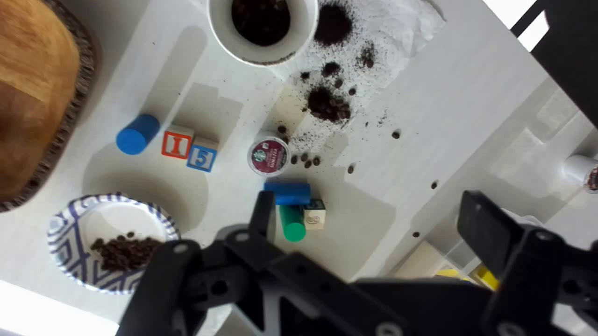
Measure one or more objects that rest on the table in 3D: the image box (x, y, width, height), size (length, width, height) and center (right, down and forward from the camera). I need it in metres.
1. wooden letter block: [161, 125, 33, 34], [0.032, 0.030, 0.031], [-0.140, -0.033, 0.402] m
2. wooden letter block: [187, 139, 32, 33], [0.033, 0.029, 0.031], [-0.114, -0.019, 0.412] m

